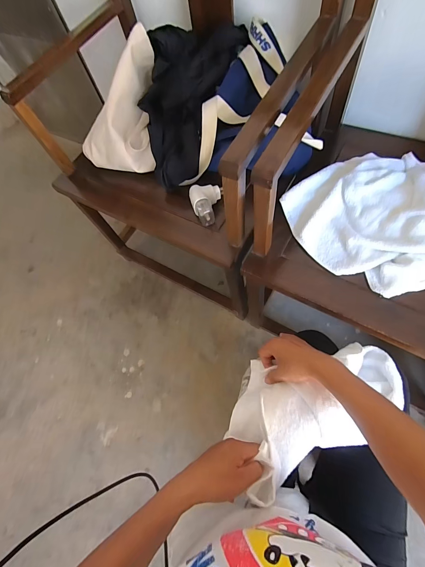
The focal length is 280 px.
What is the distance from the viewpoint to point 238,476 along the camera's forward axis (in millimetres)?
354

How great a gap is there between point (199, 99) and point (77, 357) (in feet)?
2.981

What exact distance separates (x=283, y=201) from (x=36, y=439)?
3.478 feet

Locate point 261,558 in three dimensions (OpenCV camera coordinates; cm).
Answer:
(3.8, 21.4, 21.6)

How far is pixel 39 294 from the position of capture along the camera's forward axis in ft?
3.804

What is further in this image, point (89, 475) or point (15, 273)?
point (15, 273)

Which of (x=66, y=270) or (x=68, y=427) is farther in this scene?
(x=66, y=270)

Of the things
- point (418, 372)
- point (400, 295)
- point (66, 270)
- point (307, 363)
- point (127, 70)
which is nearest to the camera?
point (307, 363)

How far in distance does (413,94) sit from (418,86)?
17mm

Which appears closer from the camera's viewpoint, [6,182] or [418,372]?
[418,372]

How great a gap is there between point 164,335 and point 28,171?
1274 millimetres

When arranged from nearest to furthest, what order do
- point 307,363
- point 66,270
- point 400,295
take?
point 307,363, point 400,295, point 66,270

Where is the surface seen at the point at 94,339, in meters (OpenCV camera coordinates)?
(-0.438, 0.207, 1.026)

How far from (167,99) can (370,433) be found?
699 mm

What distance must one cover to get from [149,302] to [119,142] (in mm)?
566

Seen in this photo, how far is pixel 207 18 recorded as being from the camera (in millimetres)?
627

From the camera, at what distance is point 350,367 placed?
0.443 m

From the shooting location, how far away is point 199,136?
60.0cm

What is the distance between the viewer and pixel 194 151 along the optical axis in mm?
619

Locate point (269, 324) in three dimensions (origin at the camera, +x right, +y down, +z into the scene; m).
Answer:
(0.183, 0.132, 0.884)

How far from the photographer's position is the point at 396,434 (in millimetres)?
318

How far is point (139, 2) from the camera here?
0.730 meters

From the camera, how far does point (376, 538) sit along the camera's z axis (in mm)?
428
